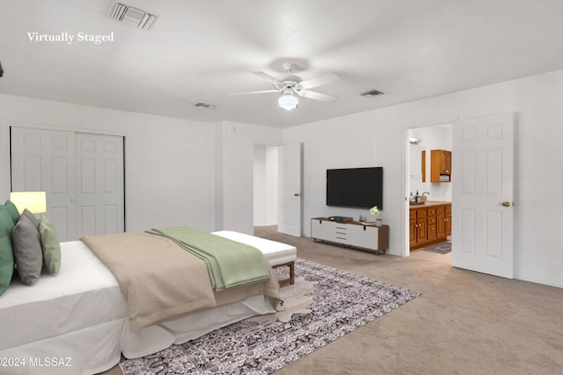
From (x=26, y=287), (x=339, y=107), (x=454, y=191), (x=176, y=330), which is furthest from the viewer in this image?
(x=339, y=107)

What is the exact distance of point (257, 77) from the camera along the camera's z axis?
12.0ft

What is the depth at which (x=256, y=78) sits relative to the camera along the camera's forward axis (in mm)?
3702

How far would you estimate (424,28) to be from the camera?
247 cm

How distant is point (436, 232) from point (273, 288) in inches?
176

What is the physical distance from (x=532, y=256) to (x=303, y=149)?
4.38 m

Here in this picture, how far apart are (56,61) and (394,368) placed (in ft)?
13.6

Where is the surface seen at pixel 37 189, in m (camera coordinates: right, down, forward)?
(-3.73, 0.03, 4.70)

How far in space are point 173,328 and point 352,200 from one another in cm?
412

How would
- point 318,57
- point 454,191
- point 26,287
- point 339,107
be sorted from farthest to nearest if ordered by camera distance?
point 339,107 → point 454,191 → point 318,57 → point 26,287

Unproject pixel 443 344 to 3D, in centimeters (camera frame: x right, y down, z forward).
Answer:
(122, 118, 229)

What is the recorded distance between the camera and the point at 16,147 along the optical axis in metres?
4.54

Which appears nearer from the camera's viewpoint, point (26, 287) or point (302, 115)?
point (26, 287)

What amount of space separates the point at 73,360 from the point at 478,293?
12.2 ft

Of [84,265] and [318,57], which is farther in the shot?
[318,57]

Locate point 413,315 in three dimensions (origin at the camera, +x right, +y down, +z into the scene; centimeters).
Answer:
(121, 117, 277)

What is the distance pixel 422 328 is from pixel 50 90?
17.4 feet

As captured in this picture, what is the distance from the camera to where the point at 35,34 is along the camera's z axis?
8.55 feet

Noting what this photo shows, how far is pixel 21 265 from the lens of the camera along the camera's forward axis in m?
1.96

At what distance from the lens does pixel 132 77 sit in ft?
12.1

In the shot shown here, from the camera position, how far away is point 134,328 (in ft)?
6.57

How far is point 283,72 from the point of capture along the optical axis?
3.41 m

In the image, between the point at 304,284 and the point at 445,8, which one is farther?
the point at 304,284
